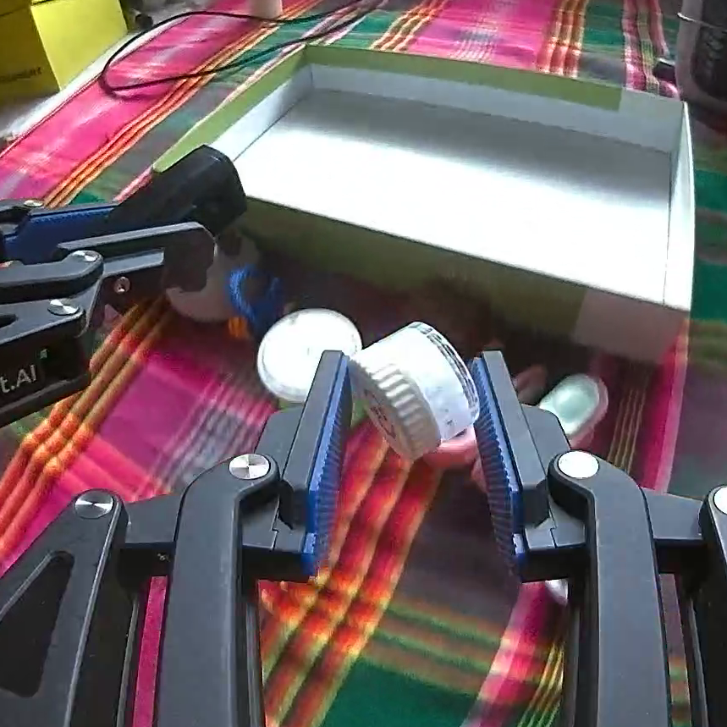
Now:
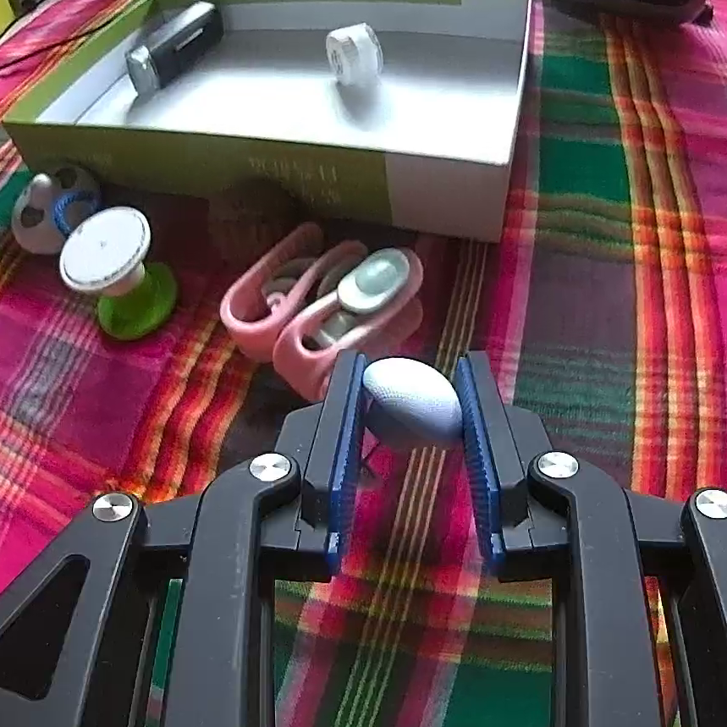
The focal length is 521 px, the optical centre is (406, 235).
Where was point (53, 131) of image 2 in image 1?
hidden
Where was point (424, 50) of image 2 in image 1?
[581, 153]
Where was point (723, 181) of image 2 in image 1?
out of view
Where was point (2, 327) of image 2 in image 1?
[155, 390]
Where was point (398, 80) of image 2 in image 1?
[559, 184]
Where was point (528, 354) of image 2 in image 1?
[678, 469]
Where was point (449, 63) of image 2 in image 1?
[605, 169]
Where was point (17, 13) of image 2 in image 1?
[131, 28]
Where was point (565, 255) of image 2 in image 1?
[709, 379]
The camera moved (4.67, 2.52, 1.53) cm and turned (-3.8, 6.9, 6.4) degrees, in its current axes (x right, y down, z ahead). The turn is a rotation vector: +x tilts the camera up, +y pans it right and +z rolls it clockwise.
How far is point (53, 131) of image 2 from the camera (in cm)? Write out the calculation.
In image 1: hidden, so can't triangulate
Depth: about 19.1 cm
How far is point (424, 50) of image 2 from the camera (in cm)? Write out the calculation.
In image 1: (581, 153)
Lens distortion: too large to triangulate
Depth: about 26.3 cm
